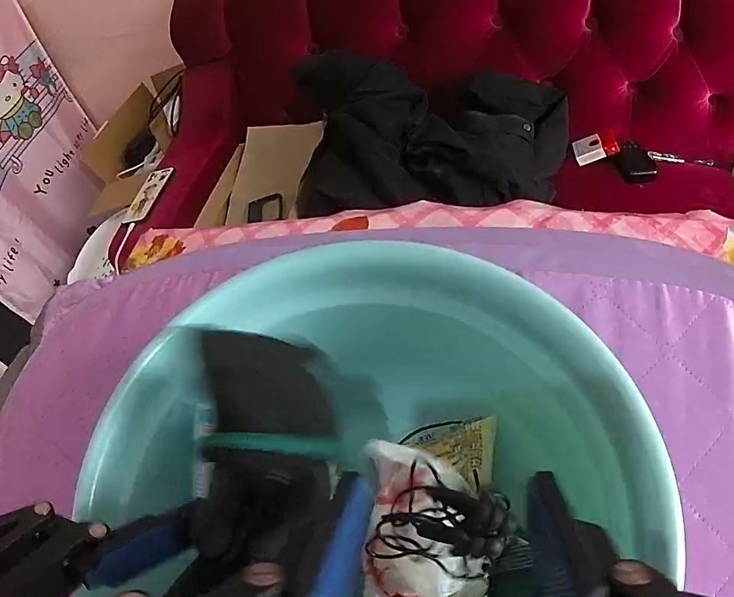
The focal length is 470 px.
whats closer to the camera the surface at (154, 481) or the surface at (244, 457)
surface at (244, 457)
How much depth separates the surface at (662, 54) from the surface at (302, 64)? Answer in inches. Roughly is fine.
7
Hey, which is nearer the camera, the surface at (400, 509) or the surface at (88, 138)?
surface at (400, 509)
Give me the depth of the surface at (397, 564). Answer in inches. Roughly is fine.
6
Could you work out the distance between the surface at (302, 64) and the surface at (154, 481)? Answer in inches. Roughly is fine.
34
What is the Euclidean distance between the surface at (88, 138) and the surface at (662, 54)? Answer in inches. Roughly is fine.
63
